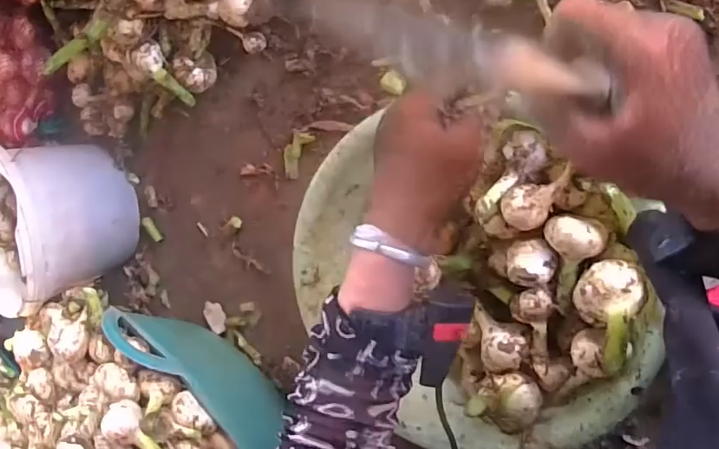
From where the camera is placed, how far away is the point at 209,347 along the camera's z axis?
2.305 ft

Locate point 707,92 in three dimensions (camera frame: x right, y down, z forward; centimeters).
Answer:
(15.5, -5.6, 19.8)

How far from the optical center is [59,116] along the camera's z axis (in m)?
0.83

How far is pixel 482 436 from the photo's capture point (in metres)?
0.51

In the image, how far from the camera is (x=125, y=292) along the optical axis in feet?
2.83

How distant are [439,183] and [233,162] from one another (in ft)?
1.40

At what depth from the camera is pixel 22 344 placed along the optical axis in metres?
0.63

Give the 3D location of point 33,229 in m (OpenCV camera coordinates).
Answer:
(-0.430, 0.024, 0.609)

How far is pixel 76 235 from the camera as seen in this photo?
2.269 feet

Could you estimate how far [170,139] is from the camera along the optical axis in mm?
740

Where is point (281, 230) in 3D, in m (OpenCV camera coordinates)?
(-0.100, 0.009, 0.679)

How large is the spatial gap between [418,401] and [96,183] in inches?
21.37

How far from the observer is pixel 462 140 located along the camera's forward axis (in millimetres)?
329

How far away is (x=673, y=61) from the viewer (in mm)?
181
